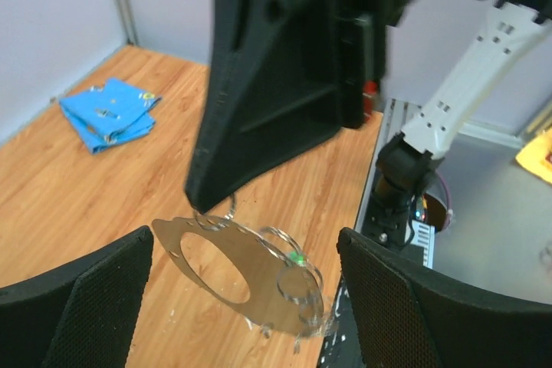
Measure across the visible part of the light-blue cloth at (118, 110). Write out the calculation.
True span ≈ 19.1 cm
Edge pixels: (74, 128), (156, 95)
Span in the image = √((156 − 74)² + (128 − 95)²) = 88 px
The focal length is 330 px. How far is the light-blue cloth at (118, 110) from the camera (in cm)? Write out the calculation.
Distance = focal length × true span ÷ span in the image = 330 × 19.1 ÷ 88 = 71.6 cm
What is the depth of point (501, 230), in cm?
57.4
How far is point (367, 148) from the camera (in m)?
0.690
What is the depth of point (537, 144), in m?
0.688
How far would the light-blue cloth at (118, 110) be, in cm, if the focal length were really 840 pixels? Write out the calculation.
Distance = focal length × true span ÷ span in the image = 840 × 19.1 ÷ 88 = 182.3 cm
